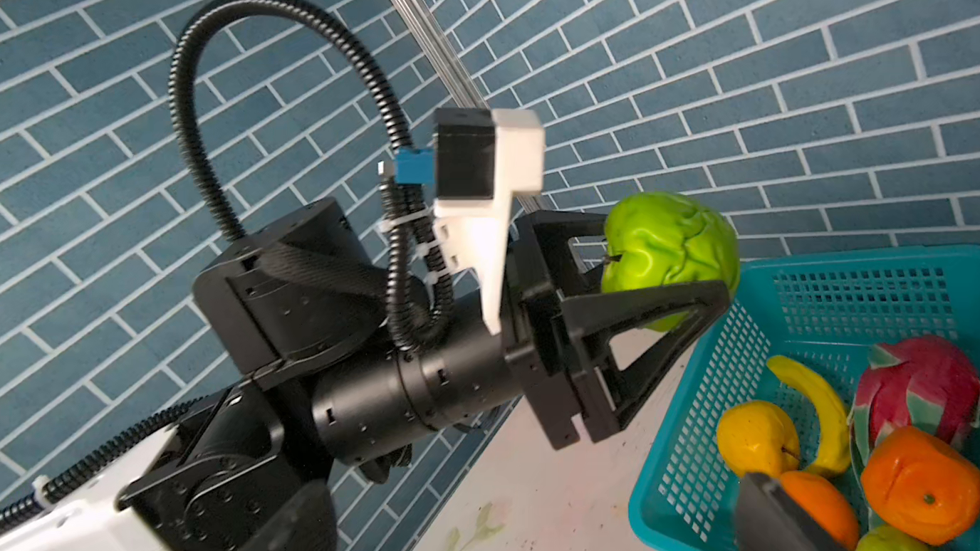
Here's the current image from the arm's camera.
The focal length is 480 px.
**If someone slid the smooth orange at x=810, y=489 over to the green fruit at x=671, y=243, would it travel up or down in the frame?**
up

**Moving right, would the green fruit at x=671, y=243 be retreating from the gripper? Write 1 for yes and 0 for no.**
1

**Quick check: is the smooth orange at x=810, y=489 left or right of the hand in the frame?**
right

**Is the green fruit at x=671, y=243 supposed to come closer to the camera or go farther from the camera to get to the smooth orange at x=810, y=489?**
farther

